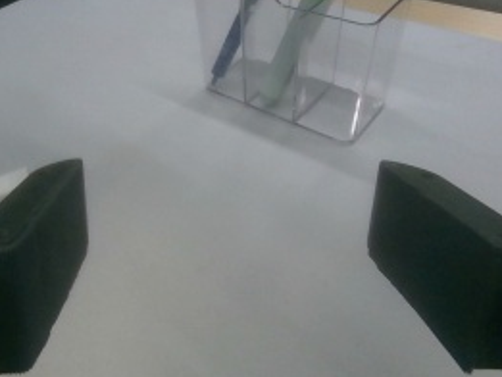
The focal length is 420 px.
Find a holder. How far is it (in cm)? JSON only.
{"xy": [310, 75], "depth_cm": 26.0}
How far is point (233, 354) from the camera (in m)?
0.19
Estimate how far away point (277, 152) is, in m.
0.28
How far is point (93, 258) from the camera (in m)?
0.23
